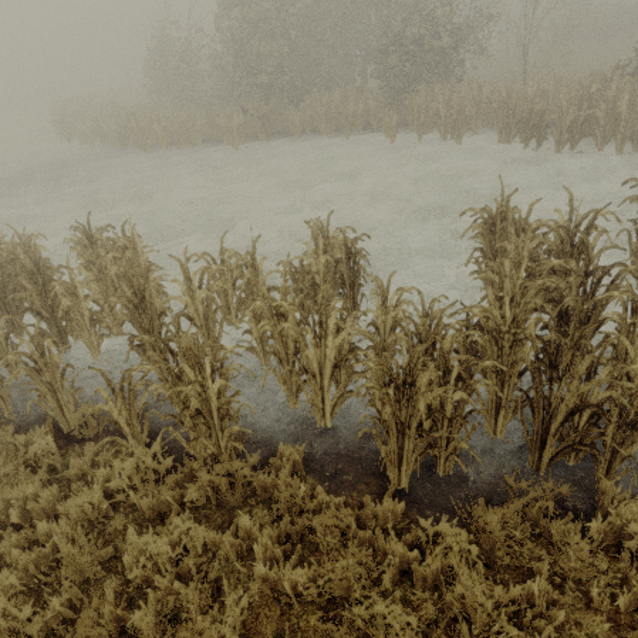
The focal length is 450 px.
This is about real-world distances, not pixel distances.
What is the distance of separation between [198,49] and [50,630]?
31.5m

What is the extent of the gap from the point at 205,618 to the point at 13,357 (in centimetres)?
378

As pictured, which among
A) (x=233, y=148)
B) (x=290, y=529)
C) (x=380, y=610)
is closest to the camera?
(x=380, y=610)

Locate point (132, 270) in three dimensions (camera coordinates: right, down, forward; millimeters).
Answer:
(-3333, -869, 7772)

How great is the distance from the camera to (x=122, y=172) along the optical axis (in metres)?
19.5

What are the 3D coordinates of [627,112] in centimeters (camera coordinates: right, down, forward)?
(865, -587, 1378)

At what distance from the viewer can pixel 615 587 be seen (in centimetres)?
401

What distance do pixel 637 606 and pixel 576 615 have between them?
0.47 metres

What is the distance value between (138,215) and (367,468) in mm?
12331

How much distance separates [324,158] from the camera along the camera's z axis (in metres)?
18.0

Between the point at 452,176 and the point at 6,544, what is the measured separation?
46.0 ft

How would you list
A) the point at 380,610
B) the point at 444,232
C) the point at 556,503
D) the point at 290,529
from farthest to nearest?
the point at 444,232
the point at 556,503
the point at 290,529
the point at 380,610

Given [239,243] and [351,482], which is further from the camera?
[239,243]

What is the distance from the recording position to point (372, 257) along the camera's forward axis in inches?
399

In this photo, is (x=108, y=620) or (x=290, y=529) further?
(x=290, y=529)

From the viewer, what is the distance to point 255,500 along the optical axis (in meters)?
4.95

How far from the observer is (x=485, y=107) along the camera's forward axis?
62.2 ft

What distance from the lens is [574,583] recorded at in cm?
414

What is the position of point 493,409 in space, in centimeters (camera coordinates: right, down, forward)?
(194, 102, 540)

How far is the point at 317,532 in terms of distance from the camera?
4194 mm

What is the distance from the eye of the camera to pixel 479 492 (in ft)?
16.3

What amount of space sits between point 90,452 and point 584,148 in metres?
16.4

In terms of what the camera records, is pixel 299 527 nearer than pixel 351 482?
Yes
